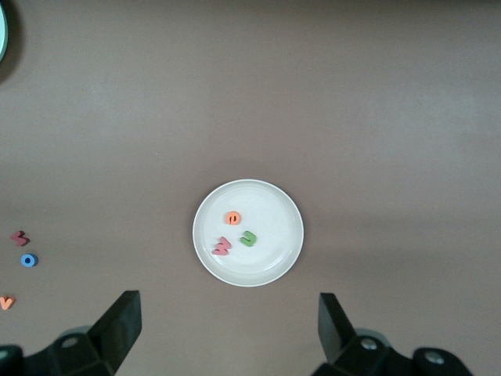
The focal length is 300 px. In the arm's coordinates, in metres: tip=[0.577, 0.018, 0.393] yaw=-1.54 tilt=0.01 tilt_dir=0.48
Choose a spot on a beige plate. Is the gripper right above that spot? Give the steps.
Beige plate: pixel (278, 211)
Spot straight below the gripper: (245, 199)
Error right in the image ≈ 0.058 m
Error up in the image ≈ -0.023 m
Image right, in the arm's axes = (cos(yaw), sin(yaw)) = (cos(-1.54), sin(-1.54)) = (0.031, -1.000)
Image up, in the arm's axes = (-sin(yaw), cos(yaw)) = (1.000, 0.031)
Move = error right × image right + error up × image up = 0.058 × (0.031, -1.000) + (-0.023) × (1.000, 0.031) = (-0.021, -0.059) m
Target = tip + move = (0.577, 0.018) + (-0.021, -0.059) = (0.556, -0.041) m
Length of the move = √((-0.021)² + (-0.059)²) = 0.063 m
Lined up (within 0.02 m)? 0.063 ≥ 0.02, so no
